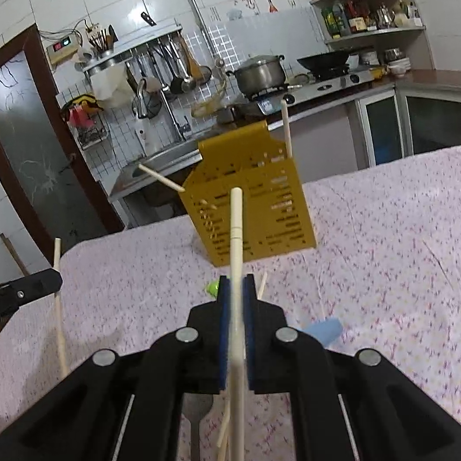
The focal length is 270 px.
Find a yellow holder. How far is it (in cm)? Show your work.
Location: (244, 158)
Endpoints: (223, 134), (260, 258)
Apparent size = sqrt((260 - 223)^2 + (258 - 134)^2) = 129 px
Real size ≈ 18.2 cm
Depth = focal length * real size / apparent size = 270 * 18.2 / 129 = 38.1 cm
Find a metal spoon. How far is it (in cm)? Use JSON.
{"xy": [195, 406], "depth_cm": 20.0}
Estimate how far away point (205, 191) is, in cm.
33.2
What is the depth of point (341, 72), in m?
1.236
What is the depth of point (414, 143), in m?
1.247
